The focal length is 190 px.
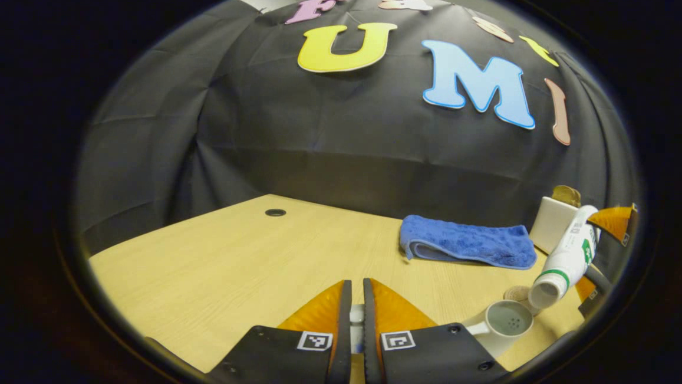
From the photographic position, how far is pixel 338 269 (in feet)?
0.94

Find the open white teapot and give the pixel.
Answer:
[504, 325]

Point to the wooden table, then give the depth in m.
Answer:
(241, 266), 0.254 m

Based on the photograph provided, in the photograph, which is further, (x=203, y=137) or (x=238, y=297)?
(x=203, y=137)

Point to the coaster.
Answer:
(515, 292)

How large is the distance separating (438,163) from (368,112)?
0.888 ft

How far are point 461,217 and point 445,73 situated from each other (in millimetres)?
537

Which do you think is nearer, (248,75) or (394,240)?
(394,240)

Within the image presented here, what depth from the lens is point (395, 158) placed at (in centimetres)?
54.0

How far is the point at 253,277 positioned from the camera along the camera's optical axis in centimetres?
23.2

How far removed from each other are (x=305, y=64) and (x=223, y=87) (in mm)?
381

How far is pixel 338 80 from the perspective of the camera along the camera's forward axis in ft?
1.75

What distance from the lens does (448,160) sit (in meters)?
0.49

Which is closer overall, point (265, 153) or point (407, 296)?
point (407, 296)

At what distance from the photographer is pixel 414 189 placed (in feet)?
1.78

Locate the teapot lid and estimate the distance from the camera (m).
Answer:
(356, 314), 0.086 m

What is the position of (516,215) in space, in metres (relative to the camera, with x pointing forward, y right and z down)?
(0.429, 0.579, 0.080)

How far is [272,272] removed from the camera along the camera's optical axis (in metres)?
0.26

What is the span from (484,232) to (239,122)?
921 millimetres

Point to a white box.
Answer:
(557, 219)

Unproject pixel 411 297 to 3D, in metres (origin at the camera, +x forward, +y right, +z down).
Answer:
(0.219, 0.096, 0.170)

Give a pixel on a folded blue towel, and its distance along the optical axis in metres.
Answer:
[466, 242], 0.337 metres

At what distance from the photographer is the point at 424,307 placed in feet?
0.64
